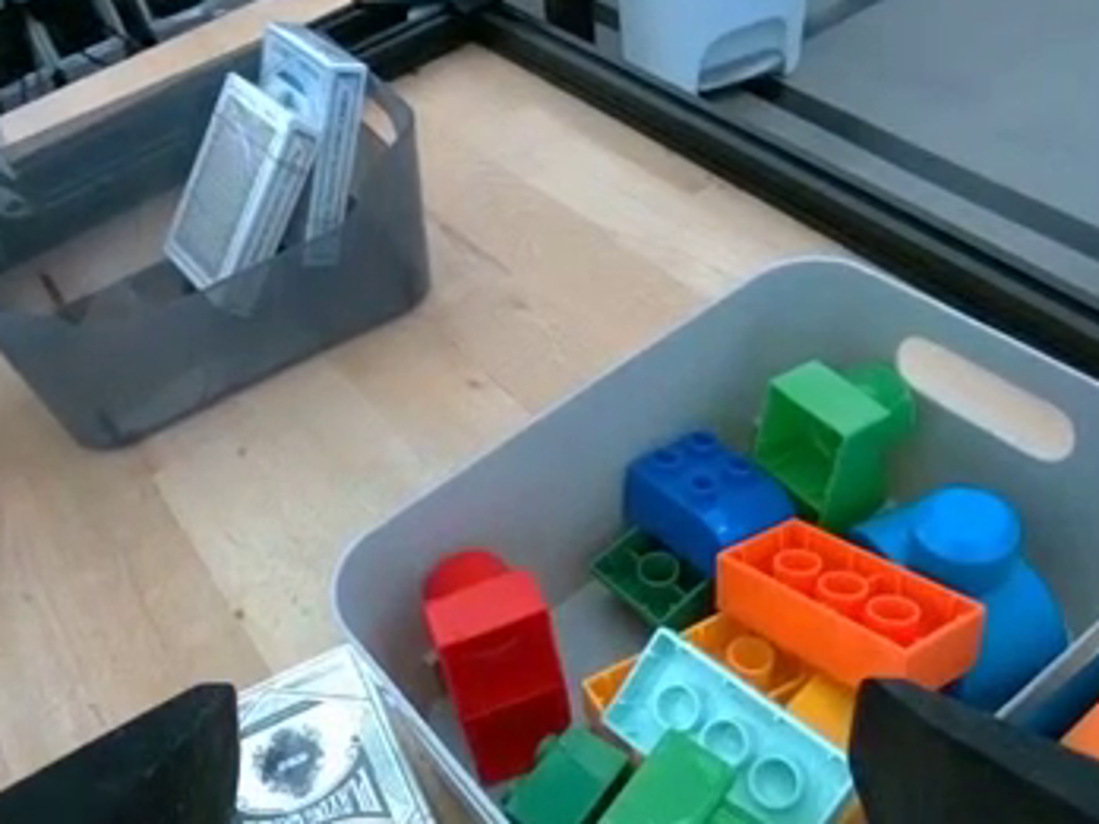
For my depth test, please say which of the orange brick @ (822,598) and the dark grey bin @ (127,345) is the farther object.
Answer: dark grey bin
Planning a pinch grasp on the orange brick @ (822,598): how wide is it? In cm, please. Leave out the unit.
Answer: 3.6
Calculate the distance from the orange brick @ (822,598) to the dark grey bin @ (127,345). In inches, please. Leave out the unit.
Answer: 11.0
